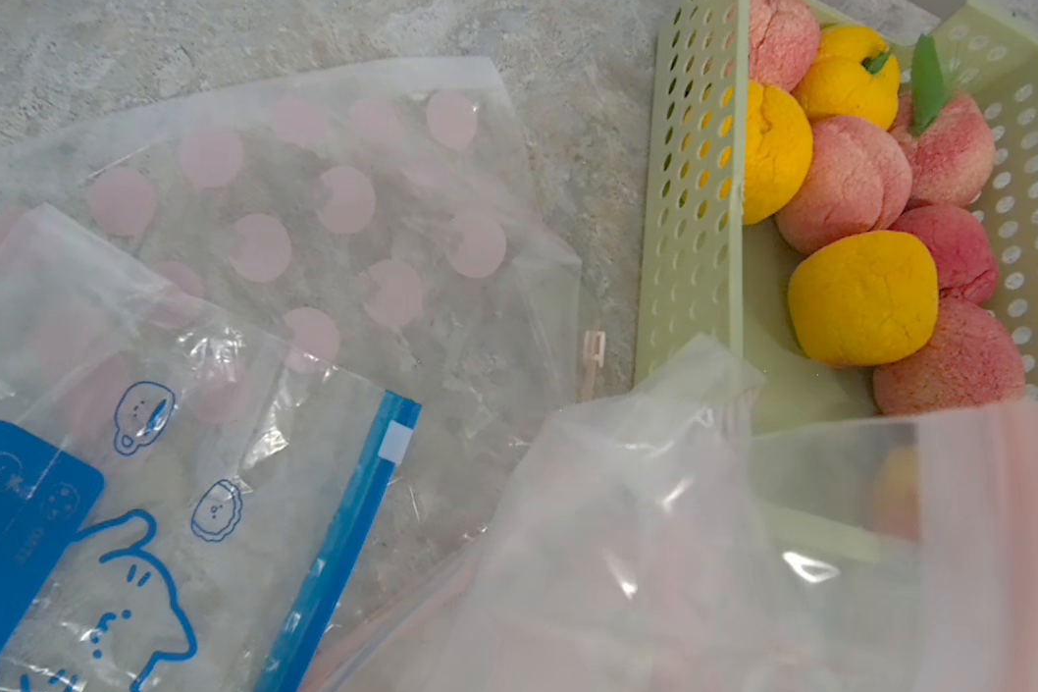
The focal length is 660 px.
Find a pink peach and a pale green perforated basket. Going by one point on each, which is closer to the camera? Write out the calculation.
Pink peach: pixel (856, 186), depth ≈ 33.0 cm
Pale green perforated basket: pixel (719, 268), depth ≈ 26.2 cm
Comparison: 26.2 < 33.0
Closer to the camera: pale green perforated basket
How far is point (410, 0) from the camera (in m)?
0.327
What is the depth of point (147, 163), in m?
0.262
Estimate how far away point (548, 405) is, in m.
0.297
